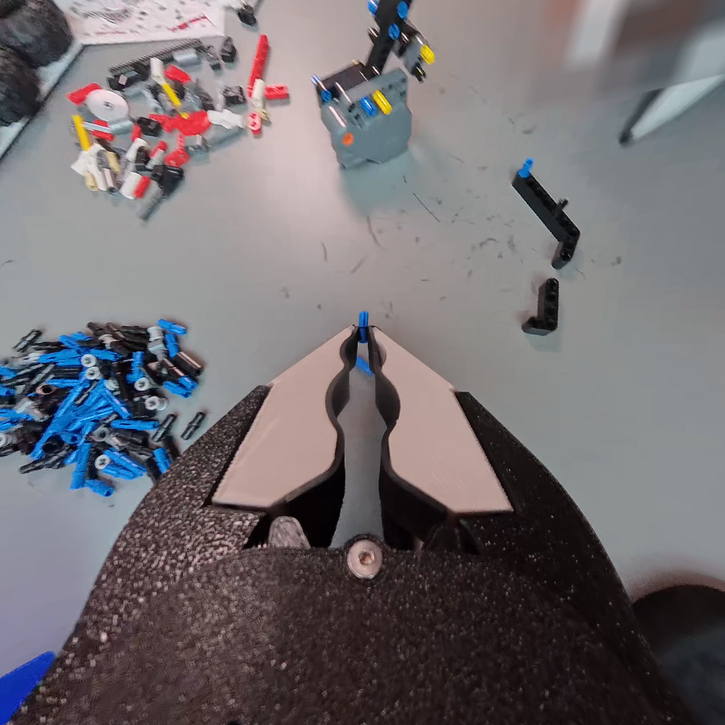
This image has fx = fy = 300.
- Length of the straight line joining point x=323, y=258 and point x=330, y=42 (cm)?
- 18.2 cm
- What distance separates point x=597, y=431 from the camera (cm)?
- 15.6 cm
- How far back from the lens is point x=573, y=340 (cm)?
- 16.8 cm
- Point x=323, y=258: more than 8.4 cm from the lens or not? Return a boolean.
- True
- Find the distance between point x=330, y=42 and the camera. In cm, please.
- 23.0 cm
